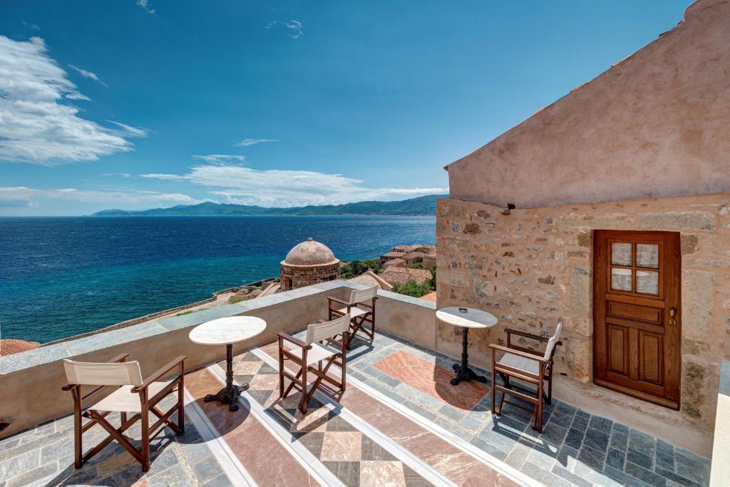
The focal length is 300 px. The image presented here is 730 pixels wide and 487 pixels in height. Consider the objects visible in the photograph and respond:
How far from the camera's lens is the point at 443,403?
12.5 feet

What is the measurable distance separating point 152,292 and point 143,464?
40.3m

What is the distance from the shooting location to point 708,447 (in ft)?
9.96

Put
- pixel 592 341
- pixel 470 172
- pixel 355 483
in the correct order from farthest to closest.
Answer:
pixel 470 172 > pixel 592 341 > pixel 355 483

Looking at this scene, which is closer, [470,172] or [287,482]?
[287,482]

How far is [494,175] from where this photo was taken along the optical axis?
4.61 meters

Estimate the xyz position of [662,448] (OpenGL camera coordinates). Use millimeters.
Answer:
(3201, -2200, -3176)

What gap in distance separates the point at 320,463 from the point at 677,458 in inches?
143

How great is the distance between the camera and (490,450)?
3.02 meters

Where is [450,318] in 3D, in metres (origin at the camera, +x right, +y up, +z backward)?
(1.24, -1.08, -4.25)

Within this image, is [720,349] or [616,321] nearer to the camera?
[720,349]

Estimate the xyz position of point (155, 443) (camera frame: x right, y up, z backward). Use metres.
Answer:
(-2.15, -2.04, -3.02)

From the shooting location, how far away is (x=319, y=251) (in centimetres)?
1435

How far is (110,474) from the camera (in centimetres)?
263

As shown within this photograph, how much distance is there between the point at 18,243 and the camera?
79.7 m

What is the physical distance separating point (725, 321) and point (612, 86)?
9.22 feet

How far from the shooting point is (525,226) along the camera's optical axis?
421 cm

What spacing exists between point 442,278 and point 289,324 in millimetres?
3087

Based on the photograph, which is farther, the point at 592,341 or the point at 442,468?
the point at 592,341

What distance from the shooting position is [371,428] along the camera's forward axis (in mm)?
3303

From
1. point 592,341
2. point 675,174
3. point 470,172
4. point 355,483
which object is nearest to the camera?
point 355,483

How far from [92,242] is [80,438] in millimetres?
104169

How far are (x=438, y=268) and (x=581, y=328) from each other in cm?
215
